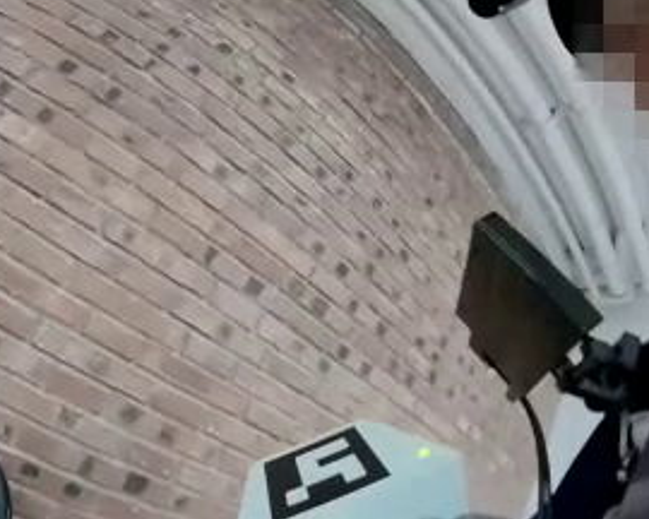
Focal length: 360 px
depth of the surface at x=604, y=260 163.2 centimeters
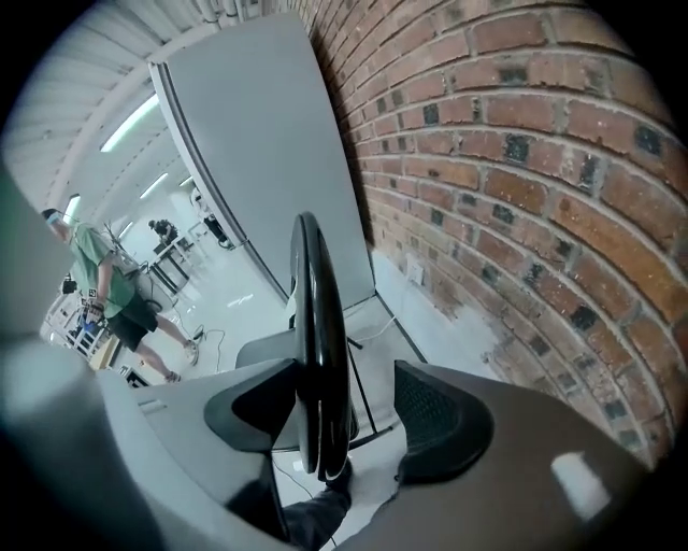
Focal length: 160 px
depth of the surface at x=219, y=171 41.8 centimeters
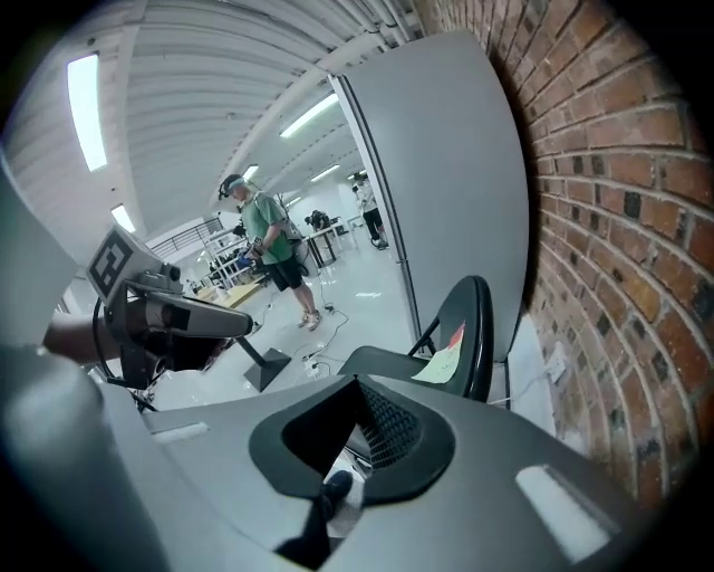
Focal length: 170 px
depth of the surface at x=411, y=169 50.7 centimeters
